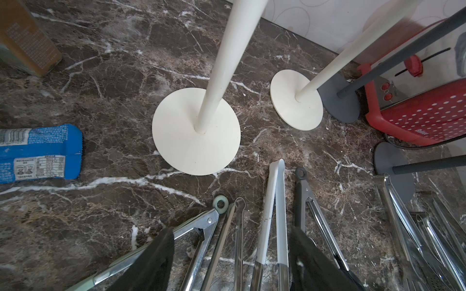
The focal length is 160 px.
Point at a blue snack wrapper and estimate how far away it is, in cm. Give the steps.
Pixel: (39, 153)
Edge pixels: (39, 128), (42, 178)
Size in pixels = √((42 − 39)² + (178 − 128)²) = 50 px
Physical size ≈ 5.4 cm
Distance from the camera = focal length × physical size ÷ size in pixels = 160 × 5.4 ÷ 50 = 17.3 cm
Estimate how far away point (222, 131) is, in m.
0.272
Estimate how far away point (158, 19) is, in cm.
29.8
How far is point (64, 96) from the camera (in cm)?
21.3
